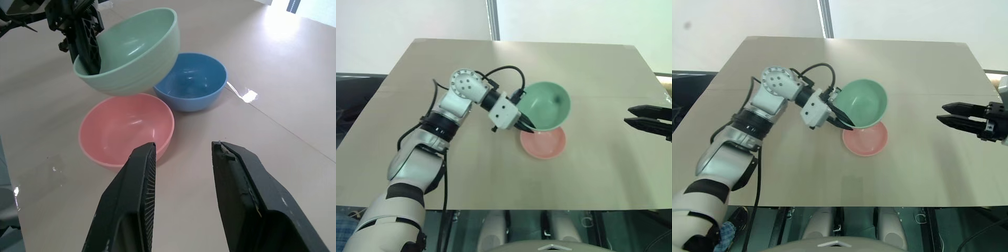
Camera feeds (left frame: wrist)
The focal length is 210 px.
When the spot at pixel (225, 120) and the spot at pixel (120, 28) are compared by distance to the camera, the closer is the spot at pixel (120, 28).
Between the bright blue bowl near (191, 82) and the spot at pixel (225, 120), the distance is 4.0 in.
Taking the spot at pixel (26, 154) as the reference, the bright blue bowl near (191, 82) is farther away by 2.5 in.
